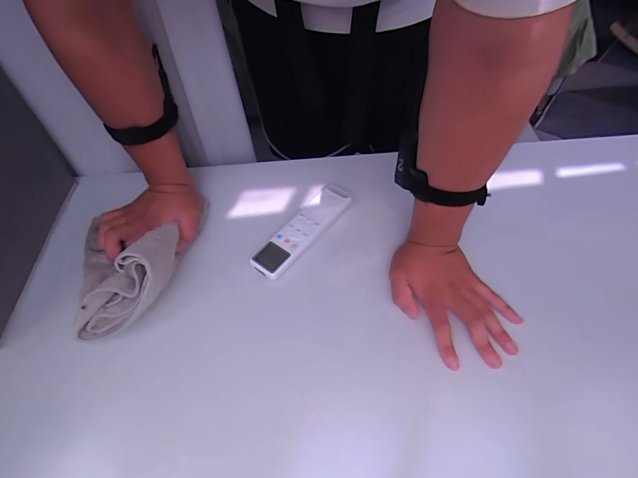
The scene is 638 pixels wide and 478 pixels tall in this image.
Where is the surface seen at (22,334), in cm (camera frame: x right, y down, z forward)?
(-36.4, 11.8, 46.3)

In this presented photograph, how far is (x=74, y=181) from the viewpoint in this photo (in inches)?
23.82

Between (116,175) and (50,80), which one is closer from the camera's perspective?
(50,80)

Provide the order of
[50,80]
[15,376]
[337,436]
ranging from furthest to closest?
[50,80] → [15,376] → [337,436]

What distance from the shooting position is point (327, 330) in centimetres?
46.4

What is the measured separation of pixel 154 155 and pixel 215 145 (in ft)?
0.719

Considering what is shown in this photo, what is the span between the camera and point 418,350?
1.414ft

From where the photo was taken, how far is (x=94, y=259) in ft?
1.580

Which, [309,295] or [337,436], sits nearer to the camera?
[337,436]

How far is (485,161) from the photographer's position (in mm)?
348

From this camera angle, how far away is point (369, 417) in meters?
0.396

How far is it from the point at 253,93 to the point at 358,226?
430 millimetres

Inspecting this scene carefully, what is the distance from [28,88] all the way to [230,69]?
0.273 meters

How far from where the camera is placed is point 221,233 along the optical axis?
0.535 m

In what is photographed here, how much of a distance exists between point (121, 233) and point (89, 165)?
219 millimetres

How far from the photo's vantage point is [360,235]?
52.9 centimetres

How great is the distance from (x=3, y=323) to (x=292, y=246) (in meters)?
0.356

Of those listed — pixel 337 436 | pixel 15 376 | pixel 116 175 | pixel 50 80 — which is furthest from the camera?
pixel 116 175

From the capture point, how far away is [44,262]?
1.693 ft

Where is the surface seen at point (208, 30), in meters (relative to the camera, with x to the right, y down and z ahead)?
(-0.157, -0.295, 0.534)

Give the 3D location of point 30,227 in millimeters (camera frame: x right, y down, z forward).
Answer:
(-395, -15, 516)

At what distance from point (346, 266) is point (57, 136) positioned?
480 mm
